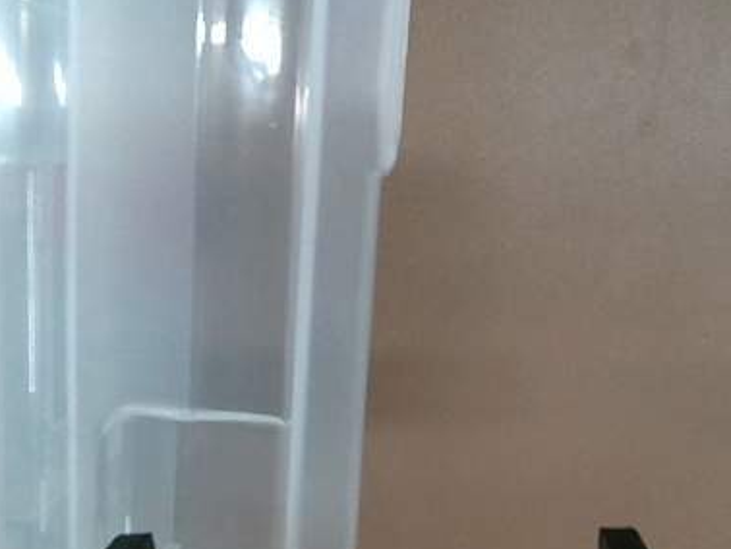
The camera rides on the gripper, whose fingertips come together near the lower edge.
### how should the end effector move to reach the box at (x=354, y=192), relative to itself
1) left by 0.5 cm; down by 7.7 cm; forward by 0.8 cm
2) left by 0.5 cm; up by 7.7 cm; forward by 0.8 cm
2

